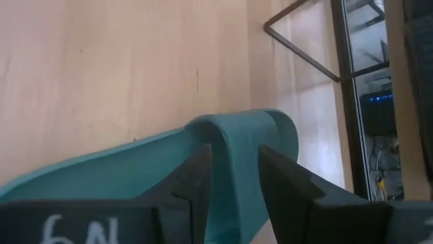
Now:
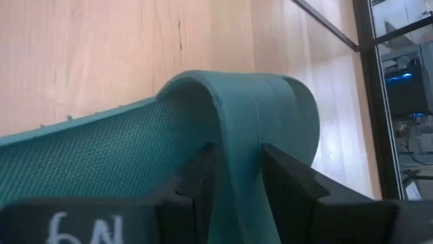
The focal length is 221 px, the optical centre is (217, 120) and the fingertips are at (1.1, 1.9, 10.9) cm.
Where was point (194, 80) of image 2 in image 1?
[208, 121]
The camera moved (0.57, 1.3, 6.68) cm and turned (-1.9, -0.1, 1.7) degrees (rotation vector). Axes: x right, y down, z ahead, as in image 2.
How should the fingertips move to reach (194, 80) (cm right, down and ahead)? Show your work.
Match in image 1: (208, 121)
Lens distortion: small
Without the rotation = (208, 121) rotated by (1.9, 0.1, -1.7) degrees = (208, 114)
Parallax in y = 114 - 80 = 34 px
Pixels from centre = 114 - 120 = -6 px
Depth = (focal length * move down - pixels from centre * move ahead) / parallax = (221 * 1.3 - (-6) * 6.68) / 34 = (287.3 - (-40.08)) / 34 = 327.38 / 34 = 9.6 cm
Right of the camera = (x - centre x) * depth / focal length = (194 - 217) * 9.6 / 221 = -1.0 cm
Down from the camera = (y - centre y) * depth / focal length = (80 - 120) * 9.6 / 221 = -1.7 cm
Offset = (right, down, depth) - fingertips = (-1.0, -1.7, 9.6) - (1.1, 1.9, 10.9) = (-2.1, -3.6, -1.3) cm
If I closed now, would that point be between the fingertips? no
